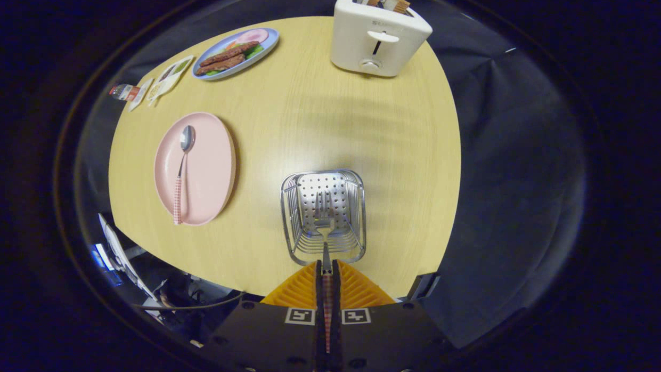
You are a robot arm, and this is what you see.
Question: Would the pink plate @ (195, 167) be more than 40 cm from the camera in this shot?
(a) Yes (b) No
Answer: (b)

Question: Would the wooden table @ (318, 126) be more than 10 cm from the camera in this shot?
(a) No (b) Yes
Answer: (b)

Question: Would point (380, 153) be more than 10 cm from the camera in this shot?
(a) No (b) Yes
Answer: (b)

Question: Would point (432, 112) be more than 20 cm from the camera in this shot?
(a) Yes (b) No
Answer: (a)

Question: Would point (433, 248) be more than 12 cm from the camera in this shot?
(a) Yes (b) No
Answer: (a)

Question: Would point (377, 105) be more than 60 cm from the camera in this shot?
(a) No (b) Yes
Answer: (a)

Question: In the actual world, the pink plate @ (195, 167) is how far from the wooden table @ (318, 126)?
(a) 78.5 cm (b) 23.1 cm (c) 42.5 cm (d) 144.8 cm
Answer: (b)

